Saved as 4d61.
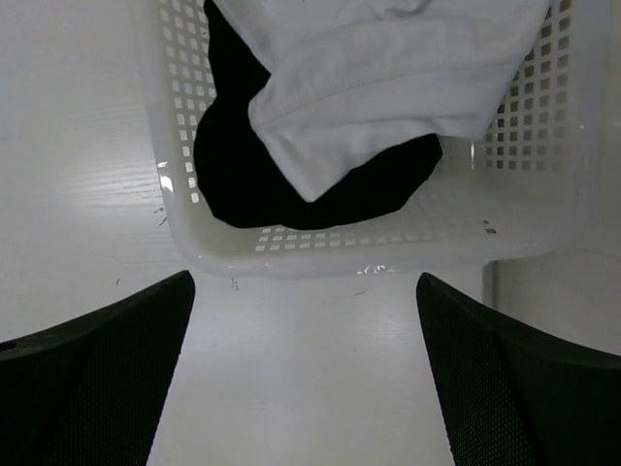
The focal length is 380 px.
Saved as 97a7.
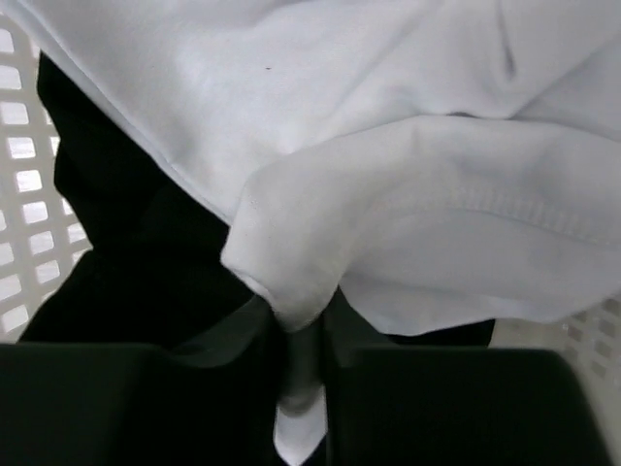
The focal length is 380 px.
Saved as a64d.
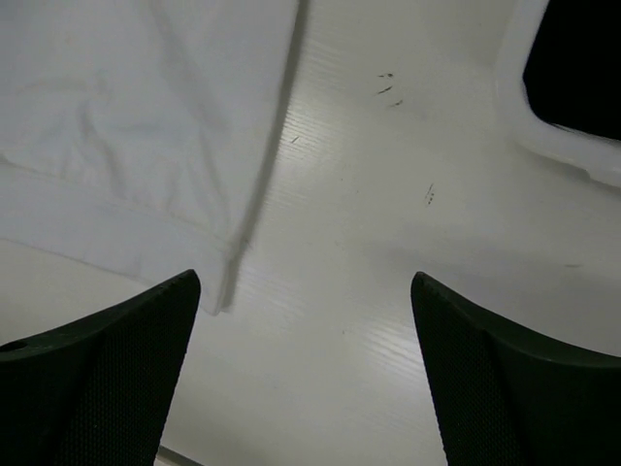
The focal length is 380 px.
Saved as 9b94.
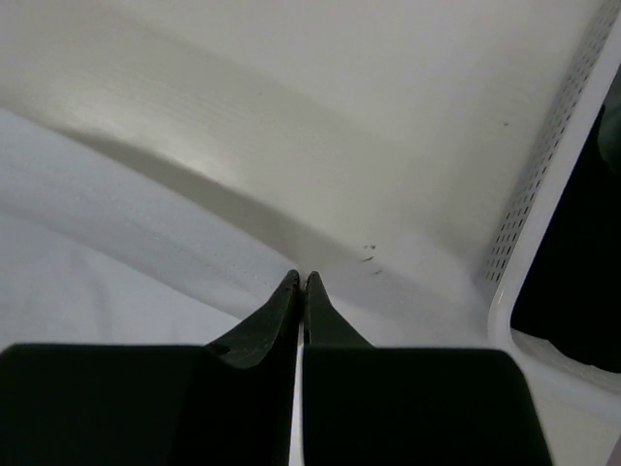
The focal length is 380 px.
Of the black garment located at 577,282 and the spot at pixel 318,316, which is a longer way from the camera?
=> the black garment located at 577,282
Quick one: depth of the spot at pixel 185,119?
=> 31cm
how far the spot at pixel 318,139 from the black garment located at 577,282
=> 24cm
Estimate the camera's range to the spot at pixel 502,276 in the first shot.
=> 36cm
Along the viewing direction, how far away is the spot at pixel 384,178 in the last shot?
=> 33cm
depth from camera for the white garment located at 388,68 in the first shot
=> 26cm
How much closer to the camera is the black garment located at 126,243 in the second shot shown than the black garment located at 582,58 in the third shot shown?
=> 9cm
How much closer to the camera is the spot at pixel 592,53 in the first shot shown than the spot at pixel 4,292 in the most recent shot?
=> 8cm
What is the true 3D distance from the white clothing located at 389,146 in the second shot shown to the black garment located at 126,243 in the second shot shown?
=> 10cm
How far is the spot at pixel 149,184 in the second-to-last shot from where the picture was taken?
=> 34cm
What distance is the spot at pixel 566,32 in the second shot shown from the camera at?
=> 10cm
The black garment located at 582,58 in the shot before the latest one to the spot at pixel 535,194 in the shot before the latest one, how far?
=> 10cm
